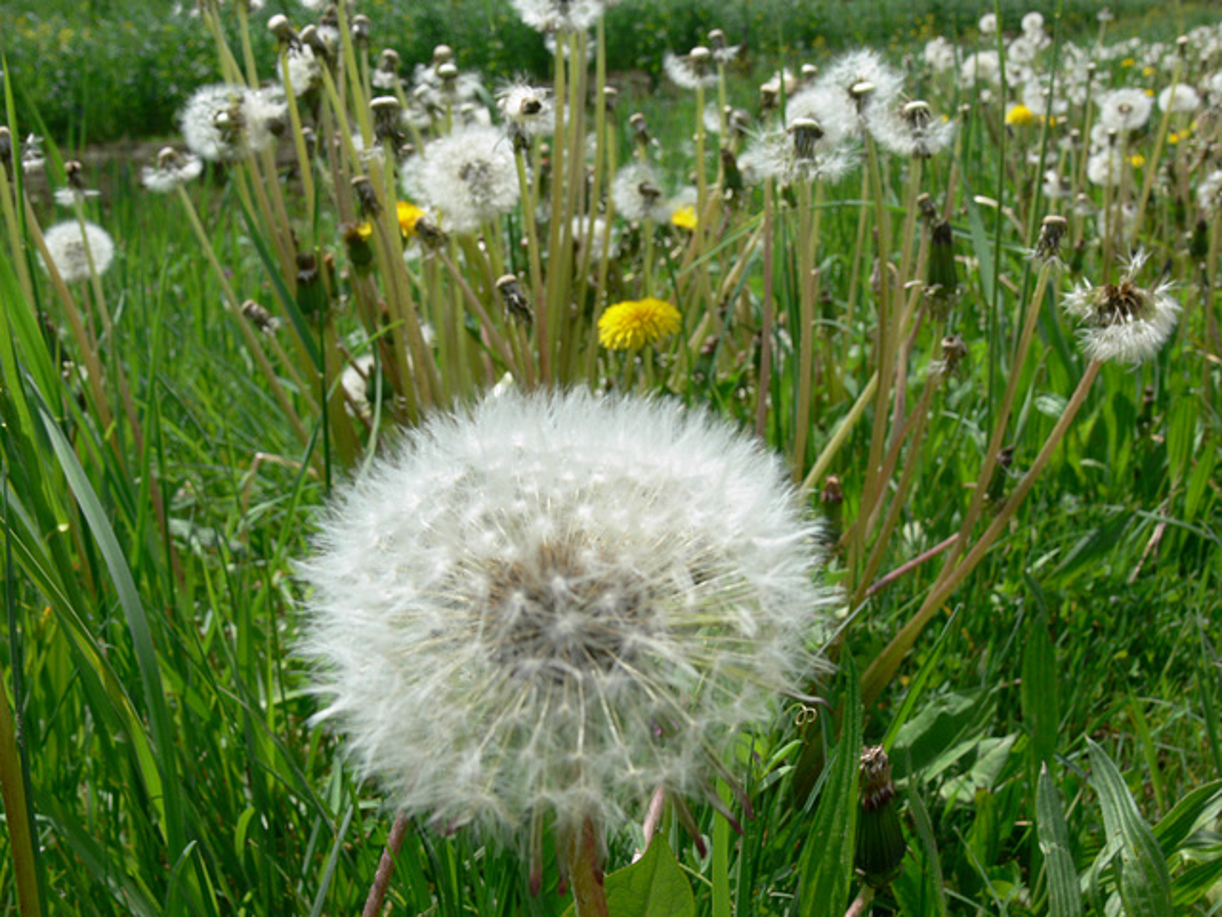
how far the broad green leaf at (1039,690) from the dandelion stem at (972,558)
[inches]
1.8 in.
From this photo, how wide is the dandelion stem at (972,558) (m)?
0.004 m.
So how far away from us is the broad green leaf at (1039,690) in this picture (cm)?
52.8 cm.
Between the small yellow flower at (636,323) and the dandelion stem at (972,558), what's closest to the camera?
The dandelion stem.
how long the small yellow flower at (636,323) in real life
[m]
0.036 m.
